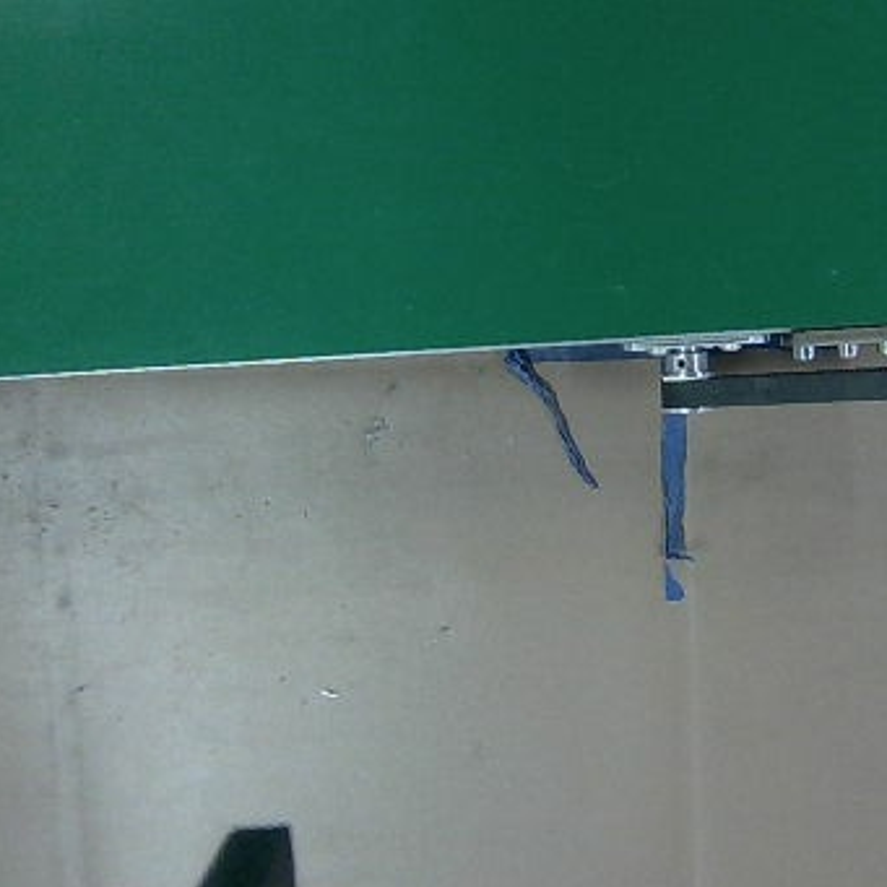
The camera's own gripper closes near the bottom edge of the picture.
to get to the long green conveyor belt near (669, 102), which way does the gripper go and how far on each axis
Answer in a sentence. Answer: Measured from the fingertips in the gripper frame, the long green conveyor belt lies 2.1 cm to the right, 13.3 cm up and 25.5 cm forward.
